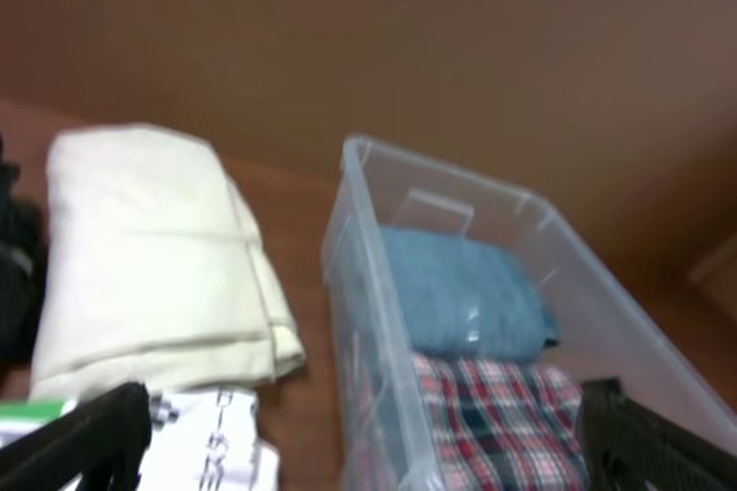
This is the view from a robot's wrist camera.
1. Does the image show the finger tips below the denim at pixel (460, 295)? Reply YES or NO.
YES
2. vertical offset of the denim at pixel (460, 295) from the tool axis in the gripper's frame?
16.1 cm down
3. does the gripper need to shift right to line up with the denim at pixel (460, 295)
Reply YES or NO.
YES
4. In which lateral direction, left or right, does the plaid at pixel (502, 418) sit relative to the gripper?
Right
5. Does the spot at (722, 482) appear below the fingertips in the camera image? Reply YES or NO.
YES
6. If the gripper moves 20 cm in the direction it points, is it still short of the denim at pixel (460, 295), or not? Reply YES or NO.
YES
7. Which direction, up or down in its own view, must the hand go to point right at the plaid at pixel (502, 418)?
Down
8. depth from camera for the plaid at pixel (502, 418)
~35.0 cm
